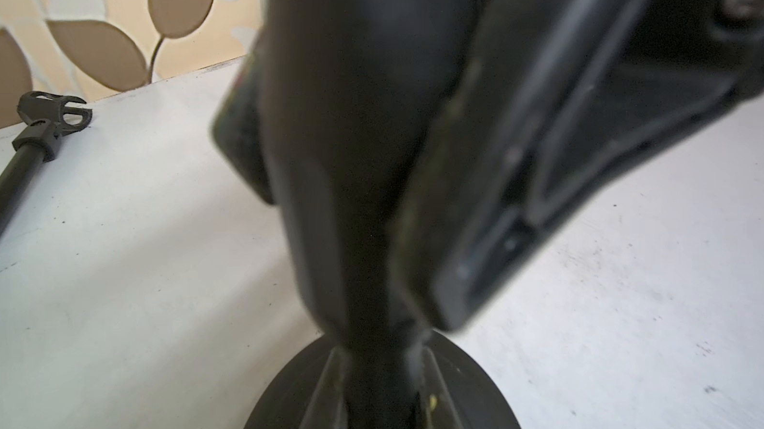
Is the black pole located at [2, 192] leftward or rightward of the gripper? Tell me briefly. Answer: Pretty sure it's left.
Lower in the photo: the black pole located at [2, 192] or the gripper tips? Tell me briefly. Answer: In the photo, the gripper tips appear lower than the black pole located at [2, 192].
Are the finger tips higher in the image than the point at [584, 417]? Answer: Yes.
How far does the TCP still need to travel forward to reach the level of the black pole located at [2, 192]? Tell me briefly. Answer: Around 14.2 cm to go.
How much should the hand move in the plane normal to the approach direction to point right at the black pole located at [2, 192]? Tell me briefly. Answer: Go 27.3 cm to the left and 2.2 cm down.
